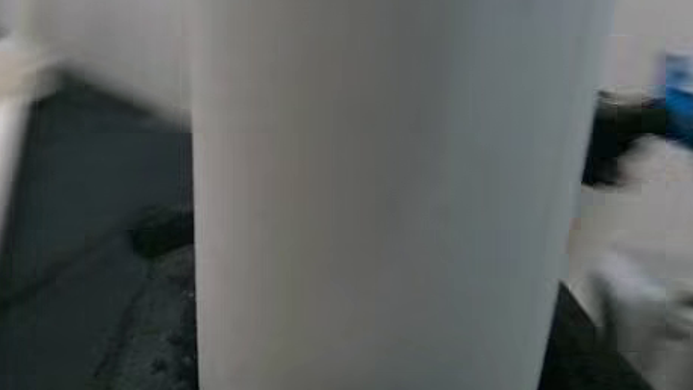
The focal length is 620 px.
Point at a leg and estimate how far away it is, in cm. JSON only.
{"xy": [383, 189], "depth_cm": 5.9}
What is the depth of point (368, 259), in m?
0.059
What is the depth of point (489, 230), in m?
0.061
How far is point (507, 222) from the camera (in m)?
0.061
